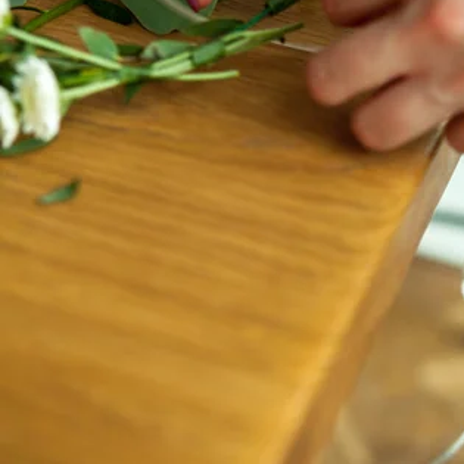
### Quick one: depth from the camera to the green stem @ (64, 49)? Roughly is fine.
Approximately 0.59 m.

